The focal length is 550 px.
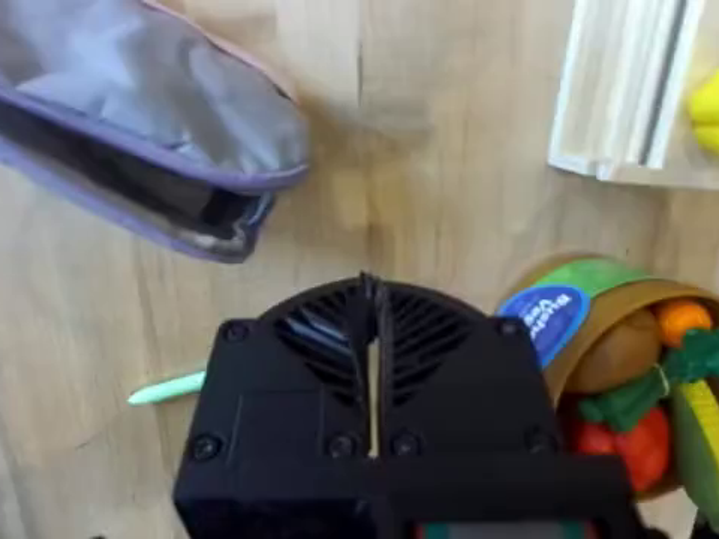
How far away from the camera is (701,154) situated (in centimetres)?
31.3

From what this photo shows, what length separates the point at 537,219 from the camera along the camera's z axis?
36.7 cm

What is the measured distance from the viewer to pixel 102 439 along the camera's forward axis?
0.344 meters

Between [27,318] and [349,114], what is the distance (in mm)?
215

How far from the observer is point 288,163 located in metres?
0.247

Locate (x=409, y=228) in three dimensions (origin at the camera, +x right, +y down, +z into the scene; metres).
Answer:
(0.032, -0.026, 0.347)

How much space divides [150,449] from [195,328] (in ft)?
0.291

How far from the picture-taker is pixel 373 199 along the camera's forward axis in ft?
1.101

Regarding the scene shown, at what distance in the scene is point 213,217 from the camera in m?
0.252

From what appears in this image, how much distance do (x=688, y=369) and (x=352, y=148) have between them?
223mm

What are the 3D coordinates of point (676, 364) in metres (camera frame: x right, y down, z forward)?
(0.178, 0.053, 0.305)

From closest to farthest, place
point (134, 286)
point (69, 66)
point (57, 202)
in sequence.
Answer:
point (69, 66)
point (57, 202)
point (134, 286)

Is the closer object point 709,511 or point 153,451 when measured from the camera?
point 709,511

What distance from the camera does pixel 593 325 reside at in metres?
0.288

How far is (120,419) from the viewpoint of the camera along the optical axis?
34.3cm

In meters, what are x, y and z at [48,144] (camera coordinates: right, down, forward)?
(-0.122, -0.049, 0.216)

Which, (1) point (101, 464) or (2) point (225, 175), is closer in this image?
(2) point (225, 175)

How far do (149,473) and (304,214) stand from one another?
198 mm

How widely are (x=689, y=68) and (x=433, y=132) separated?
142mm

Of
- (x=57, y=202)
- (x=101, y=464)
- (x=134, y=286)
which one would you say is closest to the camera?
(x=57, y=202)

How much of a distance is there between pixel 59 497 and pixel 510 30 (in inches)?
15.79

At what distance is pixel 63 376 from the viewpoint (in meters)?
0.326

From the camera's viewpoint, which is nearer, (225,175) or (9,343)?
(225,175)
